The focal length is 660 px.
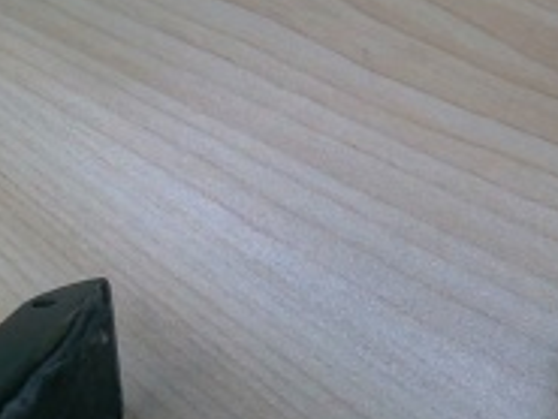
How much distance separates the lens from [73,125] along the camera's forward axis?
0.439ft

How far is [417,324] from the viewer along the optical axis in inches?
4.17

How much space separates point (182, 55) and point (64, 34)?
2.7 centimetres

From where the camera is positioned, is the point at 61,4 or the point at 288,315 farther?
the point at 61,4

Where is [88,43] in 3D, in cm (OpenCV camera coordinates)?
(-4.0, -3.5, 14.6)

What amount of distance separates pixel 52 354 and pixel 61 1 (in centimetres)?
10.8

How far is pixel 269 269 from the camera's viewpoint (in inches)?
4.45

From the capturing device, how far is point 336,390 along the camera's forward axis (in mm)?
101

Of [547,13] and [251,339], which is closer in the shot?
[251,339]

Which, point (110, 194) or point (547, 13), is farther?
point (547, 13)

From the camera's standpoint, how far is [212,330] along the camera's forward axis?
0.108m

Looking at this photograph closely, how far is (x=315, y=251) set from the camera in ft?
0.376

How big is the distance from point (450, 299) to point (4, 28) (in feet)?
0.369

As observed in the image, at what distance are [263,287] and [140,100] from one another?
0.050m

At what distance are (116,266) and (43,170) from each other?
2.7 centimetres

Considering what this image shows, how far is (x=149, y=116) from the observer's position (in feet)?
0.440

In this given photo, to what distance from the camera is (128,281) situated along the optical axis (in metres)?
0.114

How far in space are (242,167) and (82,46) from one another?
0.159ft

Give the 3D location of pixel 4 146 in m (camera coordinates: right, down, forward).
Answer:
(-0.053, -0.012, 0.132)

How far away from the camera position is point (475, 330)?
0.343ft

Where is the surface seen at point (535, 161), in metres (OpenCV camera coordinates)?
(0.049, -0.009, 0.123)
